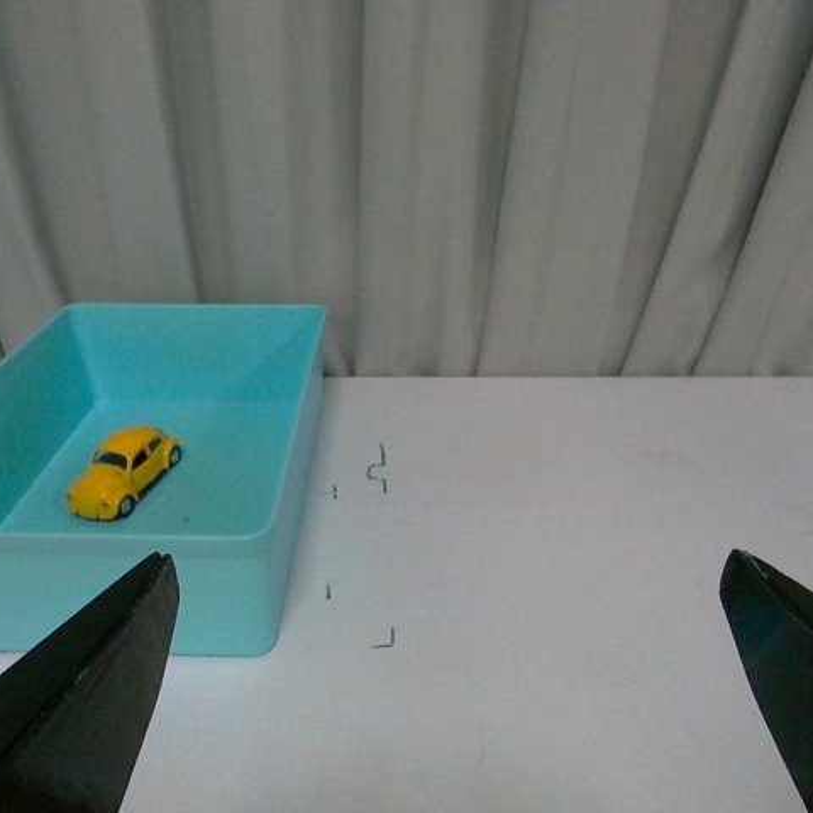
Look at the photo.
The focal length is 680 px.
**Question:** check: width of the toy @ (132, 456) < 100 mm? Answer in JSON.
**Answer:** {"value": true}

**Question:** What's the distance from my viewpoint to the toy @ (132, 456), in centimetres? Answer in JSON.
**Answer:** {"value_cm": 49.9}

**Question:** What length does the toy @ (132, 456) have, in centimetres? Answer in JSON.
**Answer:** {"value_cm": 8.5}

